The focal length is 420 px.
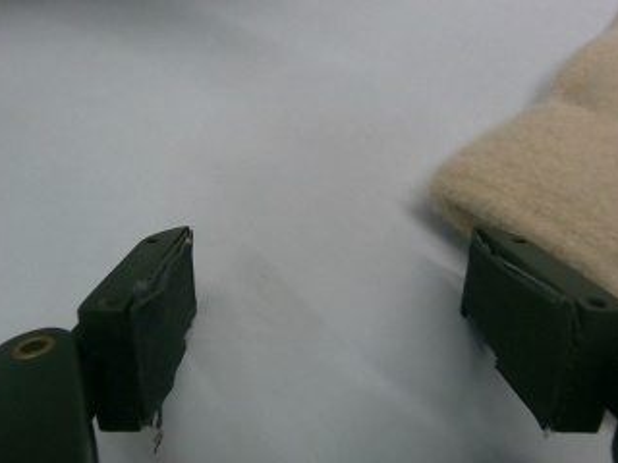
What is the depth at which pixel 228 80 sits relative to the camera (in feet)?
0.482

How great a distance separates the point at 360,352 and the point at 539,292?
4.6 centimetres

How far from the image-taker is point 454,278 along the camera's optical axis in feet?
0.368

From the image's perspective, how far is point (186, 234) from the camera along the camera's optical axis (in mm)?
88

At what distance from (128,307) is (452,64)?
0.141 m

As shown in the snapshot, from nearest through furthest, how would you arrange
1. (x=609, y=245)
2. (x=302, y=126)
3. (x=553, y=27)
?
(x=609, y=245) → (x=302, y=126) → (x=553, y=27)

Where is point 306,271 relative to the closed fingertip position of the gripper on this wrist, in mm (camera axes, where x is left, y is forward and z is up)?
(6, -1, -4)

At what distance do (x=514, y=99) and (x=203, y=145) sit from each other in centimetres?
10.7

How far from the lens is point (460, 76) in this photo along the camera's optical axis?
0.151 m

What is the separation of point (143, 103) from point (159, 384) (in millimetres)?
104

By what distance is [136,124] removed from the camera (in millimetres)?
136

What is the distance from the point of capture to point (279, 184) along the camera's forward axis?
12.6cm

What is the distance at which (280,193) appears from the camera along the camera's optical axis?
12.4 cm

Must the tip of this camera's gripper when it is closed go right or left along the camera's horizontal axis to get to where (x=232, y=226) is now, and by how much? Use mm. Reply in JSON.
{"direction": "left", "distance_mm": 27}

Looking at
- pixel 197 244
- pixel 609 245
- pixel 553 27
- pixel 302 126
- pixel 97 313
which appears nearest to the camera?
pixel 97 313

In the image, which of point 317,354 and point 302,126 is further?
point 302,126

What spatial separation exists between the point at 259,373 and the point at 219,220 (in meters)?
0.044

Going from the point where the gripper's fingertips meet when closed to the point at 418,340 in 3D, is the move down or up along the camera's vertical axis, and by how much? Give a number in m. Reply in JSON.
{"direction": "down", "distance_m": 0.020}

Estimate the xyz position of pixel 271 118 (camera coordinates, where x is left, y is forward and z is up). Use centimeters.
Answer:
(1.3, 13.8, 3.7)

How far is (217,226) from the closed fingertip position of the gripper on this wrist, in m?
0.032

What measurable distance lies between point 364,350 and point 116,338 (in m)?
0.060

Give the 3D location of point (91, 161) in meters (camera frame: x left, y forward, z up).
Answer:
(0.068, 0.128, 0.022)

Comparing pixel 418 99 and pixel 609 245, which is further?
pixel 418 99

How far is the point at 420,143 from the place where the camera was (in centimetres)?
13.5

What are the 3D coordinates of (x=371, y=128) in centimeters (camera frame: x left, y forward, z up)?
(-2.0, 13.8, 3.4)

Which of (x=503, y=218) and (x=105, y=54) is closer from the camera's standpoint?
(x=503, y=218)

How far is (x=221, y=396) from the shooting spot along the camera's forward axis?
3.78 inches
